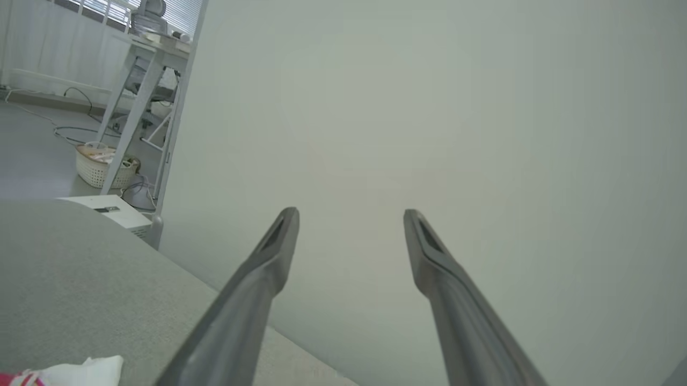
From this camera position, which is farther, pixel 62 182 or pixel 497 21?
pixel 62 182

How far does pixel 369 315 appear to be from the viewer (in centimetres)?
54.3

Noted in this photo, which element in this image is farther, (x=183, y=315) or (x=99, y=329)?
(x=183, y=315)

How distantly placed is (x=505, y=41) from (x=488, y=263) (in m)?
0.36

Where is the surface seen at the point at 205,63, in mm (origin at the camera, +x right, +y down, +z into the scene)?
(-368, -347, 695)

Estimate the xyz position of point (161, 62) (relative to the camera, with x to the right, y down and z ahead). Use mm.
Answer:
(-736, -528, 1042)

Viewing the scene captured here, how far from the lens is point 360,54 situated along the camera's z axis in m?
0.51

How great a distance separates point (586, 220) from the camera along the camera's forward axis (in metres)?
0.38

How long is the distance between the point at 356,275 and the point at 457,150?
1.024ft

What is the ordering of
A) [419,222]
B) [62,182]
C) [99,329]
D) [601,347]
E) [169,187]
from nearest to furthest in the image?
[419,222] < [99,329] < [601,347] < [169,187] < [62,182]

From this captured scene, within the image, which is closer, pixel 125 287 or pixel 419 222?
pixel 419 222

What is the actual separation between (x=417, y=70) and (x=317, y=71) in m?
0.21

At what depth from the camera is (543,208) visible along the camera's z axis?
40.3cm

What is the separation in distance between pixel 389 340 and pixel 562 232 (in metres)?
0.36

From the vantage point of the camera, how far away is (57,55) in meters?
2.13

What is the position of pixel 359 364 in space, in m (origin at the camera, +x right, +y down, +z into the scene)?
(0.036, 0.368, 0.559)

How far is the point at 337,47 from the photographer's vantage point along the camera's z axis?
52.6 centimetres

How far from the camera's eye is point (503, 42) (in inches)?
15.98

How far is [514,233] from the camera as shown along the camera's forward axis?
42.2cm

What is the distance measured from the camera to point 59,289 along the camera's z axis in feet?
1.10

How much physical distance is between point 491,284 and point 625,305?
0.18m

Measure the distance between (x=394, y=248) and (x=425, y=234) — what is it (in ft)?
1.42

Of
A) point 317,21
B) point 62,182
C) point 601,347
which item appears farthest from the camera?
point 62,182
